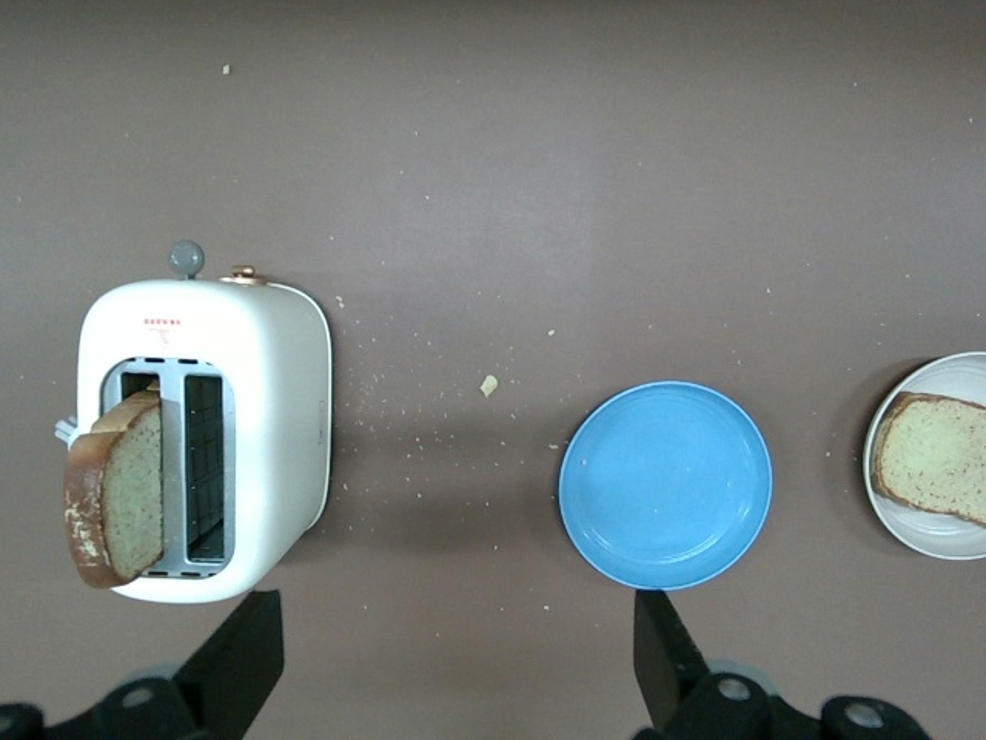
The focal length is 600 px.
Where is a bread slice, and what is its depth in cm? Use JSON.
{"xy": [114, 501], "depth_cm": 34.2}
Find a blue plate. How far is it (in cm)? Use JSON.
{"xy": [666, 486], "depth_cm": 56.5}
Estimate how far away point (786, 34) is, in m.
0.525
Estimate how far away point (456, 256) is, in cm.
54.1
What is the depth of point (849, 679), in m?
0.597
